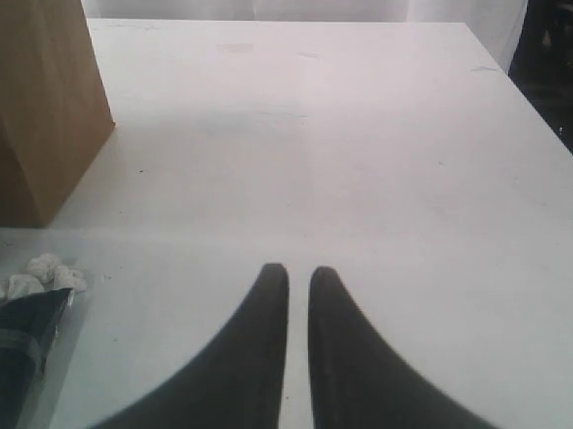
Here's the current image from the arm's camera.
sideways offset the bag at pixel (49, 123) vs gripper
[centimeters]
17.8 cm left
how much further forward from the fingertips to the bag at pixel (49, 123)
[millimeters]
247 mm
